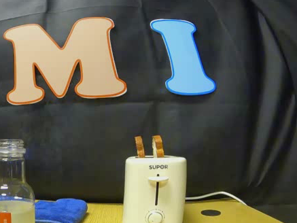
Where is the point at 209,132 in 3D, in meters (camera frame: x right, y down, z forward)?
(0.200, 0.062, 0.676)

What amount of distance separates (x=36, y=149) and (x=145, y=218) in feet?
1.311

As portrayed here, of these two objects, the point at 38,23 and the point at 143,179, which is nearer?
the point at 143,179

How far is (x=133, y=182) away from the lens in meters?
0.421

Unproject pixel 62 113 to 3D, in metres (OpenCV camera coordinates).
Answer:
(-0.250, 0.003, 0.598)

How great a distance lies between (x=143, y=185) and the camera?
414 mm

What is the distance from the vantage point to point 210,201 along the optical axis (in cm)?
67.4

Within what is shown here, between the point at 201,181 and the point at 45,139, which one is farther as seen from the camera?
the point at 201,181

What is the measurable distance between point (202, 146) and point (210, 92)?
0.193 m

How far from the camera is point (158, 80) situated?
0.672 meters

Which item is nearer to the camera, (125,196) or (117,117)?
(125,196)

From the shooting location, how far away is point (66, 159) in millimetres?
583

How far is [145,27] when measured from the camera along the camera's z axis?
0.706 metres

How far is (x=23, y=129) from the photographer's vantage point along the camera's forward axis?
1.865 ft

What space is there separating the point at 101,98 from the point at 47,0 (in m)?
0.481

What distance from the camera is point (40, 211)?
366 millimetres

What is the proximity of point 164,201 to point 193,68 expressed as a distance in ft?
1.562
